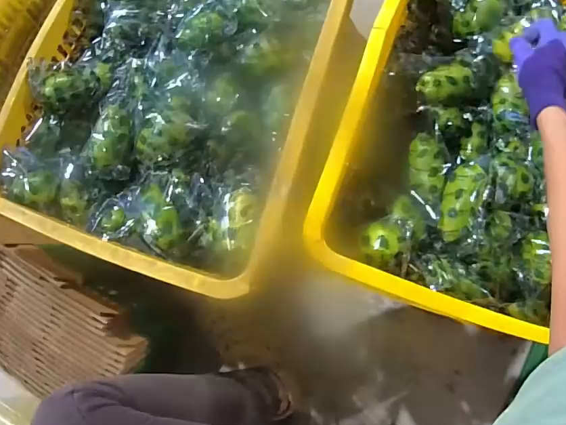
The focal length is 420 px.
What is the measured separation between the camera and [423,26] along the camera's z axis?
2.012 ft

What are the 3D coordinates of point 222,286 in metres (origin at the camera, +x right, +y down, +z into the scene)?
(-0.061, 0.074, 0.409)

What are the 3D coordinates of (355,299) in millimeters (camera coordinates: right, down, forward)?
(118, 145, 670)

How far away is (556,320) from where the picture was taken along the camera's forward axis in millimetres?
267

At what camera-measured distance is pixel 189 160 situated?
1.681ft

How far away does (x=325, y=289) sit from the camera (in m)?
0.673

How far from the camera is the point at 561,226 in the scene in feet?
0.999

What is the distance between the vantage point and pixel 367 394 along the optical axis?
2.168ft

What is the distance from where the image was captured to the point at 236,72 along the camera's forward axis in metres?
0.506

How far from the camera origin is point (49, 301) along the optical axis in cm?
47.8

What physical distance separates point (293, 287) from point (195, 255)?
8.44 inches

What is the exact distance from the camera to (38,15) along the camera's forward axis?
0.624 meters

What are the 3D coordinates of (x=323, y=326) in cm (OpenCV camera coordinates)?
(6.3, 18.6, 66.1)
